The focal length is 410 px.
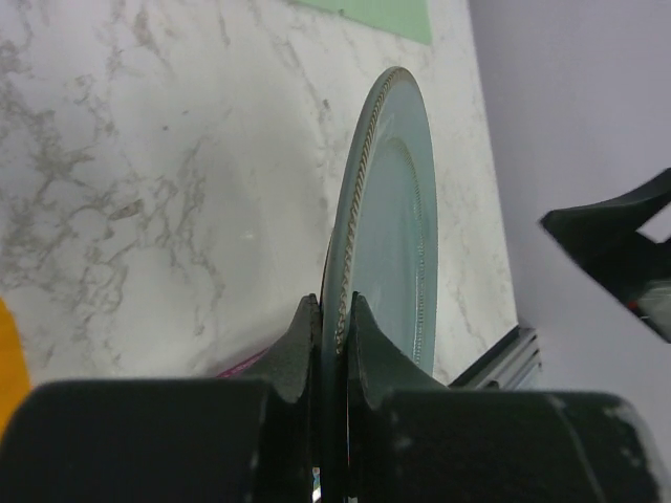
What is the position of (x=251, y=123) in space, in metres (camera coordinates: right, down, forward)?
(-0.081, -0.117, 0.369)

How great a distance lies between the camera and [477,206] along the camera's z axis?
2.216 feet

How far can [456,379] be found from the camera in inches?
23.36

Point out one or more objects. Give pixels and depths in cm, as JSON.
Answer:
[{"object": "plate", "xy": [395, 210], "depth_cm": 21.5}]

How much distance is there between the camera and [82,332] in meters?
0.264

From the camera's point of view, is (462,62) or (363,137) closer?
(363,137)

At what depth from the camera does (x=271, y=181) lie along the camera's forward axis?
380mm

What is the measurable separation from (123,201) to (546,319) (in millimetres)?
768

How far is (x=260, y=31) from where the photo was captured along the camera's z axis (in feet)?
1.254

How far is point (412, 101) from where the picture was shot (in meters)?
0.192

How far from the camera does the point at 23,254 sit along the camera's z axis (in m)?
0.245

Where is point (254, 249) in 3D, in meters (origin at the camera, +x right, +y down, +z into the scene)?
(-0.077, -0.003, 0.362)

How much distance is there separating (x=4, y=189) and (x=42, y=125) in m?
0.047

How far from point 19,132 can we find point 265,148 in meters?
0.183

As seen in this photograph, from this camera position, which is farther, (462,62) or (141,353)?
(462,62)

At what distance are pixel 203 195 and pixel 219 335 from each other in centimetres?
11.5

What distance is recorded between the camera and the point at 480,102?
71.2cm

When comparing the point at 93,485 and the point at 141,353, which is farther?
the point at 141,353
